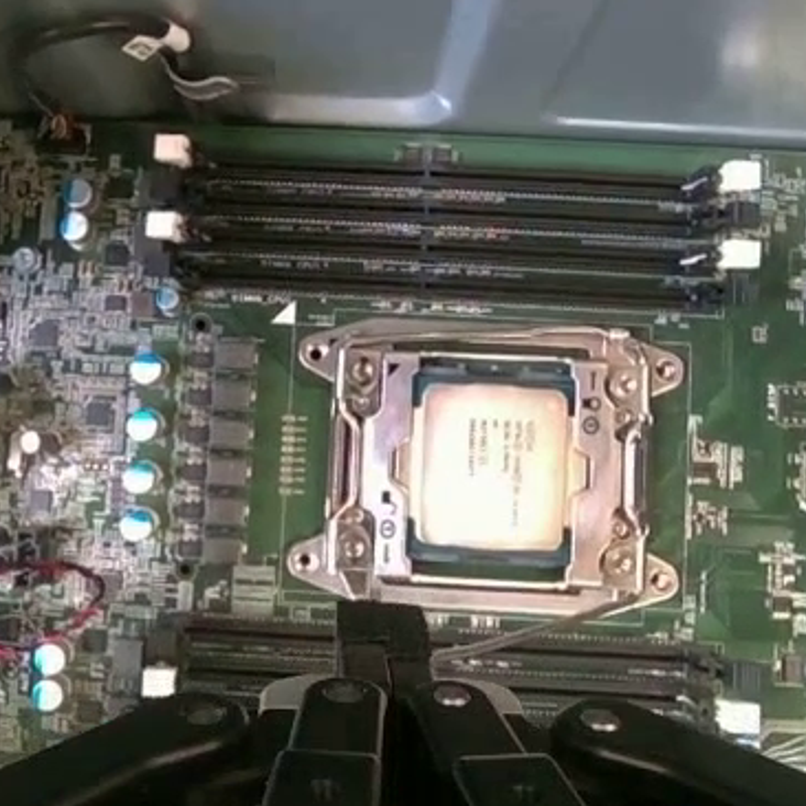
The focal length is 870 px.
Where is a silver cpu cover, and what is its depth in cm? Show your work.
Pixel: (489, 445)
Edges: (329, 461), (643, 474)
Apparent size = √((643 - 329)² + (474 - 461)²) = 314 px
Physical size ≈ 8.1 cm
Distance = focal length · physical size / apparent size = 870 · 8.1 / 314 = 22.4 cm
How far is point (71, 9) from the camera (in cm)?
18.5
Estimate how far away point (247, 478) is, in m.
0.230
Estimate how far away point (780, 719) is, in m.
0.225
